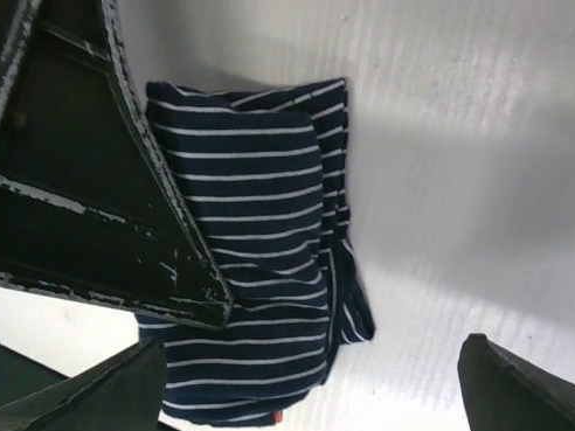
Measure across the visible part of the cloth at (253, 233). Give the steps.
Real span ≈ 11.5 cm
Edges: (251, 92), (257, 427)
Span in pixels = √((257 − 251)² + (427 − 92)²) = 335 px
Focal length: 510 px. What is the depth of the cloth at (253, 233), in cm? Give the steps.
Depth = focal length × real span / span in pixels = 510 × 11.5 / 335 = 17.5 cm
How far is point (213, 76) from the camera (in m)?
0.19
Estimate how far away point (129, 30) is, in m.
0.20
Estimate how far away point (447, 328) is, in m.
0.19
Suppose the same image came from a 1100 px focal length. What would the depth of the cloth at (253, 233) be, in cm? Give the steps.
Depth = focal length × real span / span in pixels = 1100 × 11.5 / 335 = 37.8 cm
